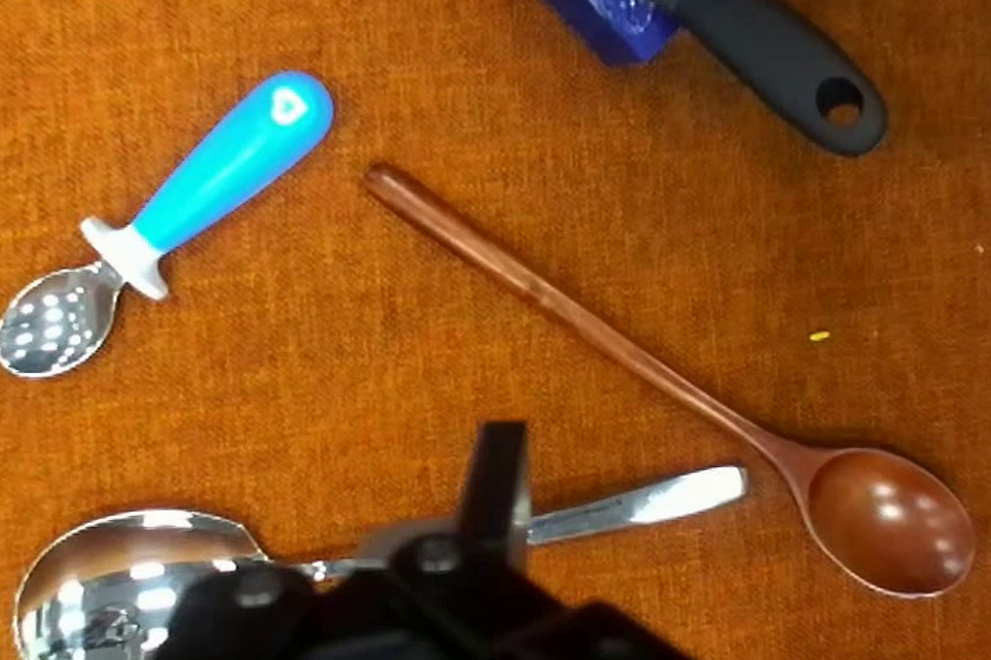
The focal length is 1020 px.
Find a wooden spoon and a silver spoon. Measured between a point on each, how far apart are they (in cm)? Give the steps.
Wooden spoon: at (890, 527), depth ≈ 33.2 cm
Silver spoon: at (58, 315), depth ≈ 30.8 cm
Gap in the image plane ≈ 26.7 cm
Depth gap = 33.2 - 30.8 = 2.4 cm
Distance = sqrt(gap in the image plane^2 + depth gap^2) = sqrt(26.7^2 + 2.4^2) = 26.8 cm
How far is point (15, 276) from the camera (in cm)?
31.8
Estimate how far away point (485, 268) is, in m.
0.324
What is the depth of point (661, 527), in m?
0.340
